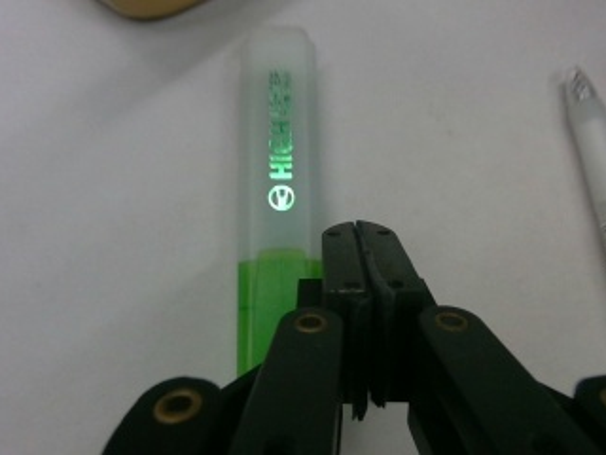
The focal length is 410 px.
- the point at column 527, row 80 distance from lens: 0.155 metres
- the point at column 249, row 382 z-depth: 0.065 metres
- more remote of the point at column 40, row 431 and the point at column 313, row 42: the point at column 313, row 42
- the point at column 508, row 359 camera range: 0.059 metres
- depth to the point at column 385, row 101: 0.148 metres
- estimated depth of the point at column 177, row 200: 0.132 metres
